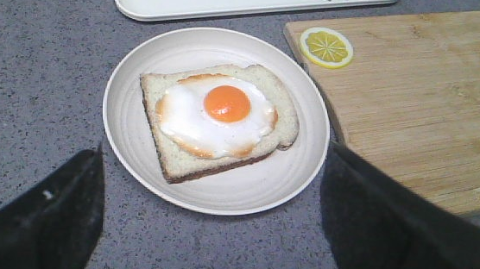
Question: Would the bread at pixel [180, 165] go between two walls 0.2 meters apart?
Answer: yes

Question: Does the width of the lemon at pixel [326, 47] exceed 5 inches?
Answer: no

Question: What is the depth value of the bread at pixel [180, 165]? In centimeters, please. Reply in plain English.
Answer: In camera coordinates, the bread at pixel [180, 165] has a depth of 34 centimeters.

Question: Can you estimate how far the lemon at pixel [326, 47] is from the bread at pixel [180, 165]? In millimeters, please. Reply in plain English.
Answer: Straight-line distance, the bread at pixel [180, 165] to the lemon at pixel [326, 47]: 221 millimeters.

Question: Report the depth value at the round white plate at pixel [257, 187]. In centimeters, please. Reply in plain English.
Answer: Along the camera's viewing axis, the round white plate at pixel [257, 187] is 35 centimeters out.

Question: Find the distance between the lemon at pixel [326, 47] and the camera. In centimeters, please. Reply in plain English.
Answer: The z-distance from the camera to the lemon at pixel [326, 47] is 46 centimeters.

